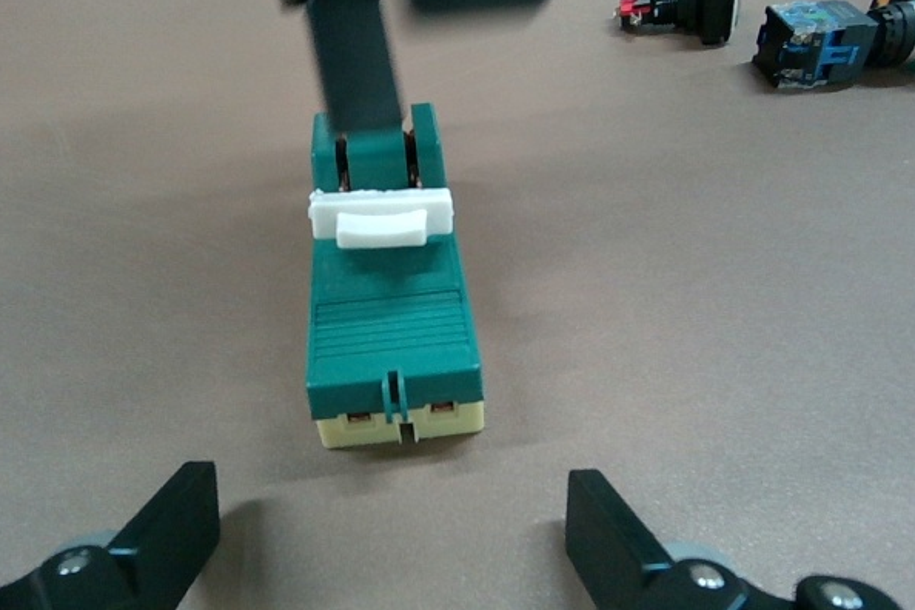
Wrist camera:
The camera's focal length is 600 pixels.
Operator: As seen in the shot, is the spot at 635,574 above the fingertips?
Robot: No.
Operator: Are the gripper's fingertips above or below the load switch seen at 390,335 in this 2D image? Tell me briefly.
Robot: The gripper's fingertips appear below the load switch seen at 390,335 in the 2D image.
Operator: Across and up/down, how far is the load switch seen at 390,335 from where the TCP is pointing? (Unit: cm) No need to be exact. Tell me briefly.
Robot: Correction is 0 centimetres to the left and 5 centimetres up.
